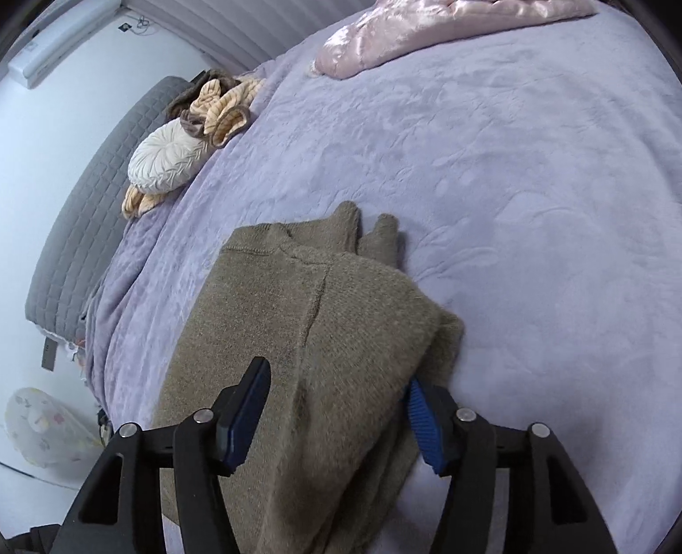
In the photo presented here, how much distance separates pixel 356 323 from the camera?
130 millimetres

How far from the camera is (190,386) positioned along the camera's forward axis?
17.5 centimetres

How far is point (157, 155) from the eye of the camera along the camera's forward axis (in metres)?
0.658

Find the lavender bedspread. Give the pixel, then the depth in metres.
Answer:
(517,190), 0.136 metres

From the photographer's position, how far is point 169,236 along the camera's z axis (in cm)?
62.9

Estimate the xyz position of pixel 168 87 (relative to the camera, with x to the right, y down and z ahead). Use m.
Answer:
(-1.030, -1.185, 1.100)

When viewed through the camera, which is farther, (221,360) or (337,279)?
(221,360)

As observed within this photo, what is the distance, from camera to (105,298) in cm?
68.6

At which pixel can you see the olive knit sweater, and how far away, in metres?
(322, 345), 0.133 metres

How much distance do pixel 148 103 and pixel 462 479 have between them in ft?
6.046

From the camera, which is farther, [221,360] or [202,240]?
[202,240]

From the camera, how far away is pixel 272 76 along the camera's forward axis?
72.3cm

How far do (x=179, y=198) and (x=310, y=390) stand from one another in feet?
2.877

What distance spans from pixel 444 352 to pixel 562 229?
0.097 metres

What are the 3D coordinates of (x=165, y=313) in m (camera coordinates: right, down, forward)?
(-0.308, 0.059, 0.405)

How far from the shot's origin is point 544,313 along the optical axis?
0.349 feet

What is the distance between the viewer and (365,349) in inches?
4.71

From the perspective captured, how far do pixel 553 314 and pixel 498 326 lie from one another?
3.1 centimetres

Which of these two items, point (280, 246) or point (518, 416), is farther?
point (280, 246)
